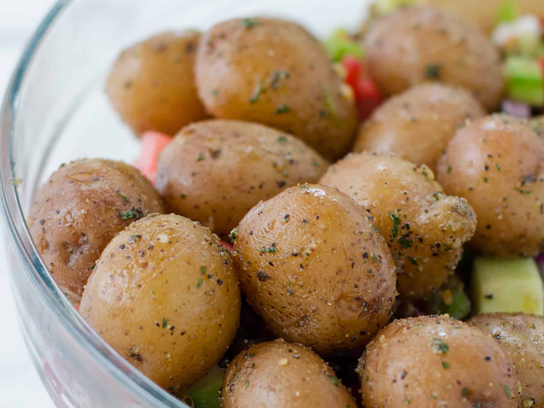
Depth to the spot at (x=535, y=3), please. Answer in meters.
about 0.446 metres
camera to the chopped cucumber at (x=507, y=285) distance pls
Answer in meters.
about 0.335 metres
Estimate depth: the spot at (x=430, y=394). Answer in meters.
about 0.272 metres
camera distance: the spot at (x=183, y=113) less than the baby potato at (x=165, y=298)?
no
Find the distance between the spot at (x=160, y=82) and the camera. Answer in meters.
about 0.358 metres
